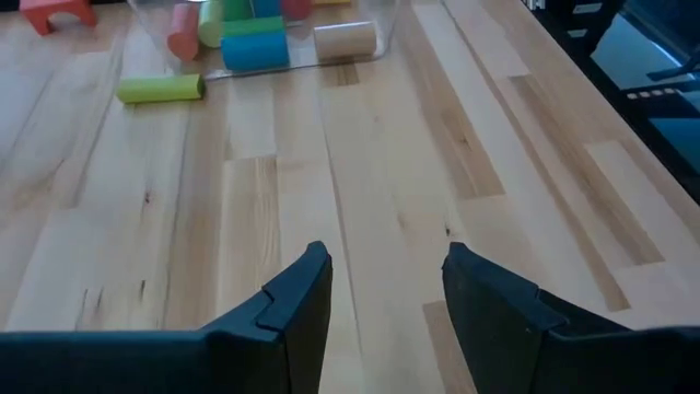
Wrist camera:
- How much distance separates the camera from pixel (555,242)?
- 254 mm.
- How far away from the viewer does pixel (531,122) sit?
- 324 mm.
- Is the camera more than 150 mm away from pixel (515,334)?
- No.
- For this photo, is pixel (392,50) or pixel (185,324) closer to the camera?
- Pixel (185,324).
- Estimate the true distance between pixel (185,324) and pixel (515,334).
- 215 mm.
